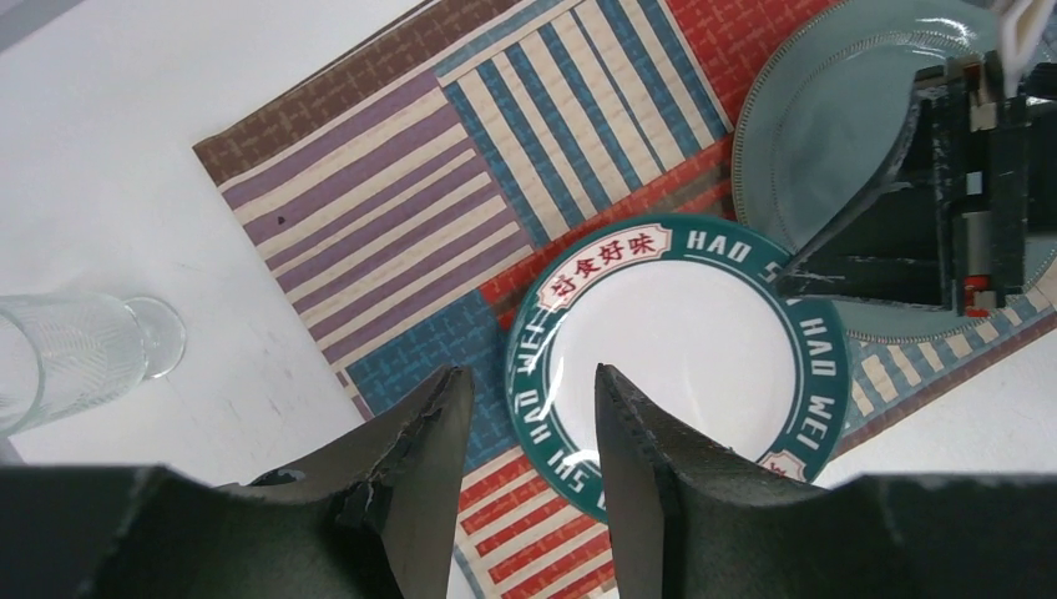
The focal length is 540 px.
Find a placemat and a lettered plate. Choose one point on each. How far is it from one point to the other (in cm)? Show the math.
Placemat: at (519, 124), depth ~ 35.1 cm
Lettered plate: at (655, 302), depth ~ 35.1 cm
Offset across the image ~ 14.5 cm
Depth offset = 35.1 - 35.1 = 0.0 cm
Distance = sqrt(offset across the image**2 + depth offset**2) = sqrt(14.5**2 + 0.0**2) = 14.5 cm
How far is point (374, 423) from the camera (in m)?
0.095
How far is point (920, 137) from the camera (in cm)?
22.3
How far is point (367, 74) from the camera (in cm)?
34.9
